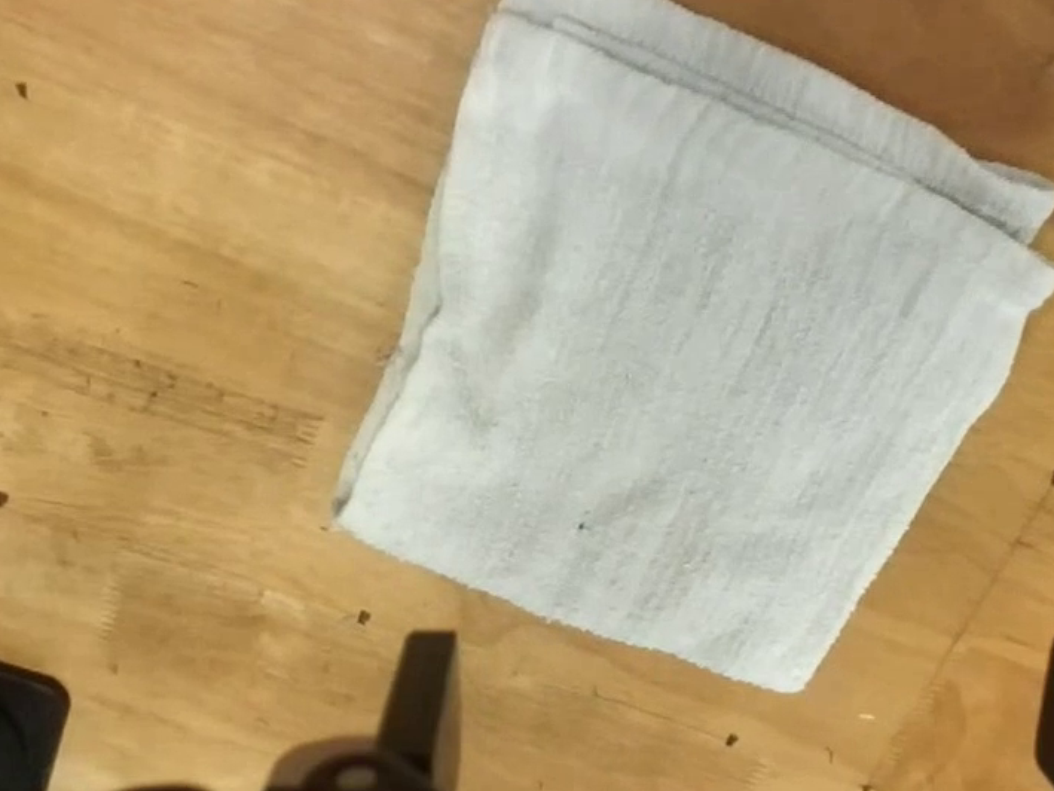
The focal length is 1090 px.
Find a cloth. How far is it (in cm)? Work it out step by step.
Pixel: (732, 281)
Opposite edges: (560, 621), (812, 66)
Size in pixels = √((812 − 560)² + (621 − 66)²) = 610 px
Real size ≈ 21.0 cm
Depth = focal length × real size ÷ size in pixels = 1090 × 21.0 ÷ 610 = 37.5 cm
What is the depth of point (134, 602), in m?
0.424
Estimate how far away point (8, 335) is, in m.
0.380
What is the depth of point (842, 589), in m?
0.418
